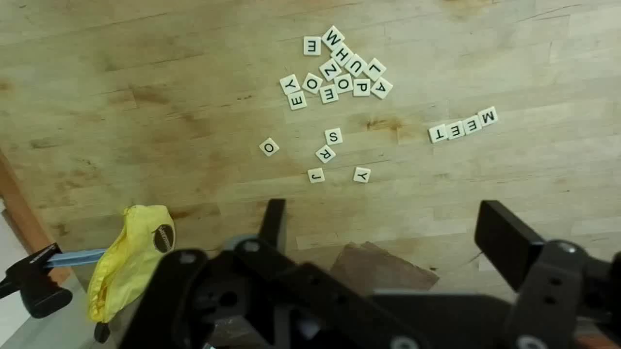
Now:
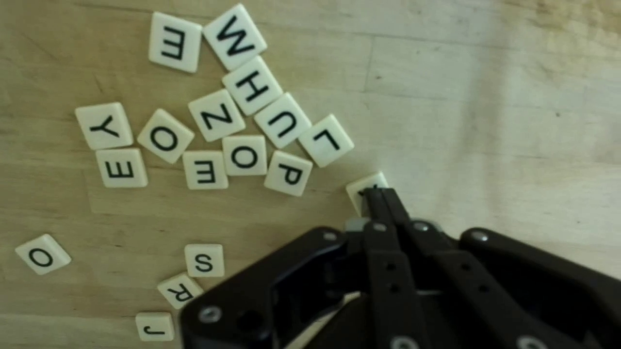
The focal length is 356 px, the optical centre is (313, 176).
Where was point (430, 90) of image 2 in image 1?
[412, 38]
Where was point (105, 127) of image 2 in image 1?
[290, 84]
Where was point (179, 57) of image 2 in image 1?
[314, 50]
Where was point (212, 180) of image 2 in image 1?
[332, 97]
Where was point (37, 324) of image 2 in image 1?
[266, 184]
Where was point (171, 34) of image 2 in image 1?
[310, 43]
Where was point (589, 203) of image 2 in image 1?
[501, 69]
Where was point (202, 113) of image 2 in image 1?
[324, 70]
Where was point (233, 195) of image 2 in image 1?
[341, 102]
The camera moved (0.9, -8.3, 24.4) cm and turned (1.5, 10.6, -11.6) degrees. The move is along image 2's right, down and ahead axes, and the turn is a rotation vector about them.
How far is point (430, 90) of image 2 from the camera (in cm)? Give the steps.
Same point in image 1: (412, 38)
Lens distortion: small
Corrected for the turn = (412, 38) rotated by (-1.5, -10.6, 11.6) degrees = (367, 69)
Shift in x = 367 − 430 = -63 px
Pixels from centre = 367 − 313 = 54 px
Depth = (focal length × move right − pixels from centre × move ahead) / shift = (356 × 0.9 − 54 × 24.4) / (-63) = (320.4 − 1317.6) / (-63) = -997.2 / (-63) = 15.8 cm
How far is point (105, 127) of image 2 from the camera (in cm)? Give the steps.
Same point in image 1: (290, 84)
Lens distortion: small
Corrected for the turn = (290, 84) rotated by (-1.5, -10.6, 11.6) degrees = (242, 82)
Shift in x = 242 − 105 = 137 px
Pixels from centre = 242 − 313 = -71 px
Depth = (focal length × move right − pixels from centre × move ahead) / shift = (356 × 0.9 − (-71) × 24.4) / 137 = (320.4 − (-1732.4)) / 137 = 2052.8 / 137 = 15.0 cm
